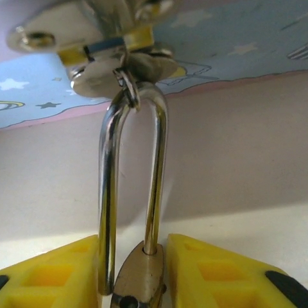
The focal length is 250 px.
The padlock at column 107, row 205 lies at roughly 5.8 centimeters from the camera.
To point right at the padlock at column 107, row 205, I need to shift 0.7 centimeters left and 3.6 centimeters up.
